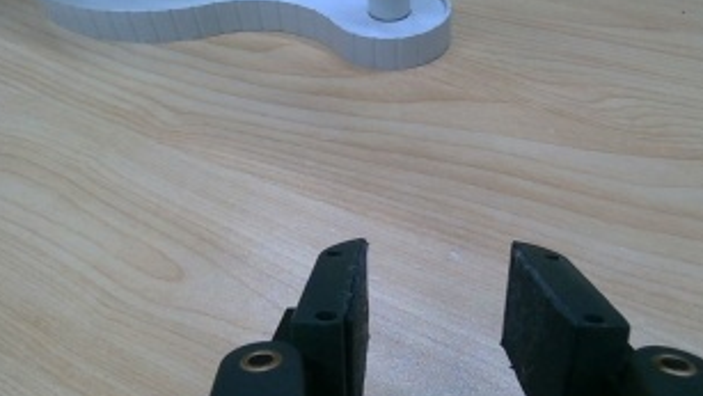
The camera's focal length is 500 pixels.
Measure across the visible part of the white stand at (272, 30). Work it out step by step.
Real size ~ 18.6 cm
Opposite edges: (74, 30), (449, 30)
Apparent size = 449 - 74 = 375 px
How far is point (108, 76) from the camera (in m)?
0.225
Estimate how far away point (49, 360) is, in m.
0.138
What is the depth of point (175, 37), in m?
0.242
